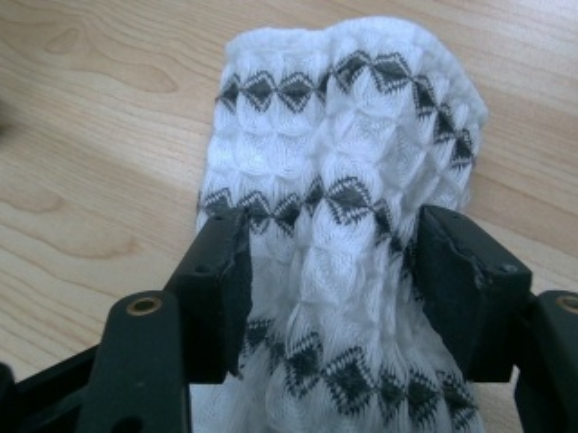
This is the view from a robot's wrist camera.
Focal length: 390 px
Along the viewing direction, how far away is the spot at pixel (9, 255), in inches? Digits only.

5.4

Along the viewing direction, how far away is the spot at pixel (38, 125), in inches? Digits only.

6.0

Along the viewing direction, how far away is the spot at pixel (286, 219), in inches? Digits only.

3.9

